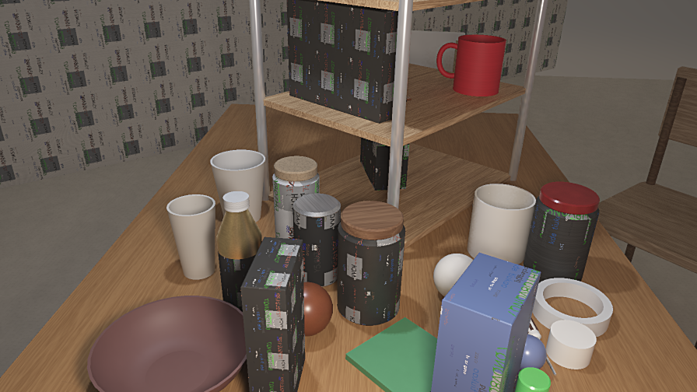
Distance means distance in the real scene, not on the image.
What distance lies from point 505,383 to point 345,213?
270 mm

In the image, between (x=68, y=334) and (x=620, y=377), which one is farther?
(x=68, y=334)

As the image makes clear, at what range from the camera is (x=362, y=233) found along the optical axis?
630 millimetres

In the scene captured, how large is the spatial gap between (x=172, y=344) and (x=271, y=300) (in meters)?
0.229

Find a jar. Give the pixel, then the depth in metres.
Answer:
(369, 262), 0.641 metres

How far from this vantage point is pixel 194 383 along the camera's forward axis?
0.594m

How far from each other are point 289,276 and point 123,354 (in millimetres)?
255

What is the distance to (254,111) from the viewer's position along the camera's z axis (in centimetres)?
148.7

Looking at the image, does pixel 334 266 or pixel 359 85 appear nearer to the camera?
pixel 334 266

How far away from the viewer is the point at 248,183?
0.876 m

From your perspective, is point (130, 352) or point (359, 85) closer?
point (130, 352)

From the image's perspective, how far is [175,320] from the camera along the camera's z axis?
2.165 ft

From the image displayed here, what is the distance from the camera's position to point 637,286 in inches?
30.78

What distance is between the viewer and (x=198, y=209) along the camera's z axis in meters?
0.781

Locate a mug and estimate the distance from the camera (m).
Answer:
(475, 64), 0.941 m

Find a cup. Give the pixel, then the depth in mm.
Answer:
(194,233), 734 mm

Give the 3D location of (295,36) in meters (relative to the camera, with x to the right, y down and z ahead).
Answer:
(-0.087, -0.264, 0.883)

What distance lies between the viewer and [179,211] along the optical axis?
2.520 feet

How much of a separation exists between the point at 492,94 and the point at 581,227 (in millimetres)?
339

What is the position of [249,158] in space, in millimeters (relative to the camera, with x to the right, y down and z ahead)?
(-174, -66, 937)
